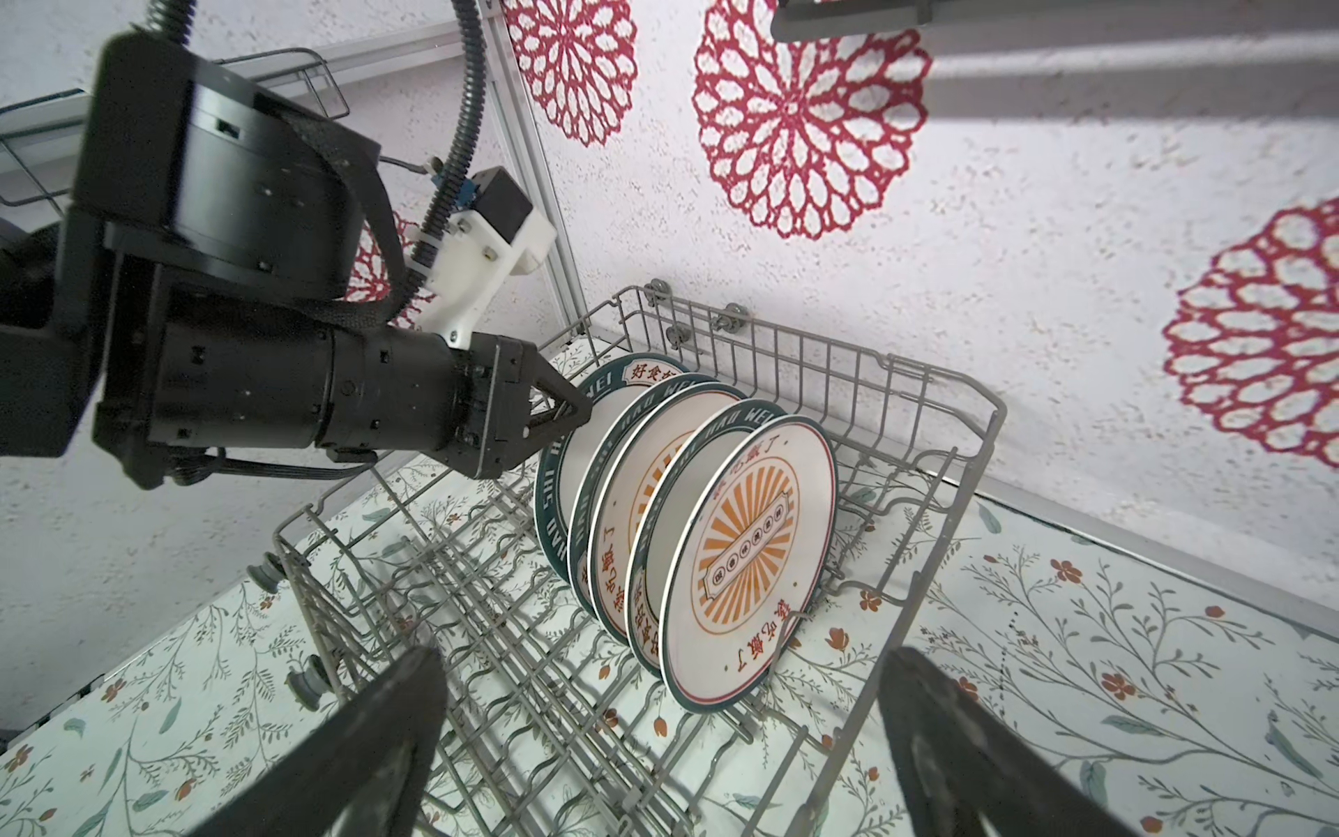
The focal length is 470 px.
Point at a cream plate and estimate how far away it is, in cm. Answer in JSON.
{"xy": [750, 550], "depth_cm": 30.4}
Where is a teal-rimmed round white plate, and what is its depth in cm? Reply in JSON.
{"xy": [625, 376], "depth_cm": 32.0}
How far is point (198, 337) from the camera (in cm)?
15.4
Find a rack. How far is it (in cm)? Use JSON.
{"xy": [565, 754], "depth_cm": 31.3}
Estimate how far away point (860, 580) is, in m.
0.374
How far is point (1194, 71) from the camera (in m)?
0.247
